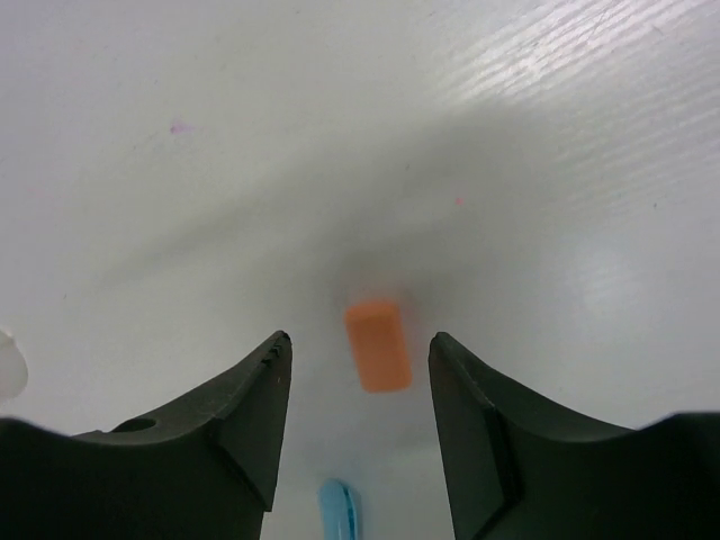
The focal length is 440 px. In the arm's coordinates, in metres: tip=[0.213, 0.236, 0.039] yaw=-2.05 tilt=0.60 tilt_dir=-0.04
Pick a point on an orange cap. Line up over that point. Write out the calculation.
Orange cap: pixel (374, 323)
Going straight down, the gripper lands at: (393, 292)
Offset right in the image ≈ -0.008 m
Offset up in the image ≈ -0.014 m
Image right, in the arm's axes = (cos(yaw), sin(yaw)) = (cos(-2.05), sin(-2.05)) = (-0.461, -0.887)
Image up, in the arm's axes = (-sin(yaw), cos(yaw)) = (0.887, -0.461)
Move = offset right × image right + offset up × image up = -0.008 × (-0.461, -0.887) + (-0.014) × (0.887, -0.461) = (-0.009, 0.014) m
Goal = tip + move = (0.213, 0.236) + (-0.009, 0.014) = (0.204, 0.250) m
Length of the move = √((-0.009)² + 0.014²) = 0.017 m
Lined up to begin with (within 0.02 m)? 0.017 < 0.02, so yes
